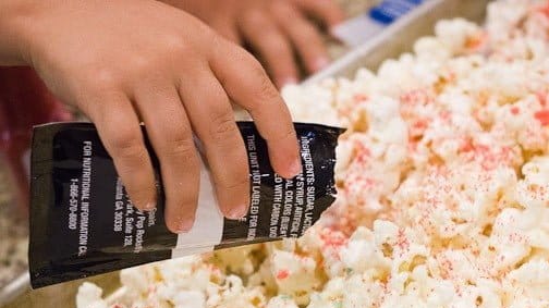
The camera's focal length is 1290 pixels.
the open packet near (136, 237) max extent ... 0.118 meters.
